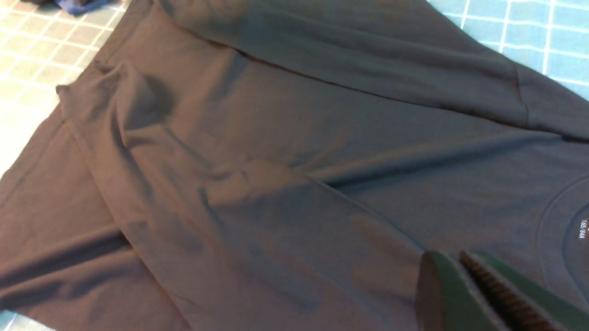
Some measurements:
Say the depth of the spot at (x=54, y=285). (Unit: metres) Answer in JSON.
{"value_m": 0.425}
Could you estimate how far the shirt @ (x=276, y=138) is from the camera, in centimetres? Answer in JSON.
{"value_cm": 46.8}
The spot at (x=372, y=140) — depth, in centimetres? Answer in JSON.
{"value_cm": 44.9}
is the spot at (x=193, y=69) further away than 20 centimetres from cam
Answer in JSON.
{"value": true}
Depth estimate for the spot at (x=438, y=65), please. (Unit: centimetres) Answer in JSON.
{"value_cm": 48.7}
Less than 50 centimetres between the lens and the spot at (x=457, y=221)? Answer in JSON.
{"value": true}
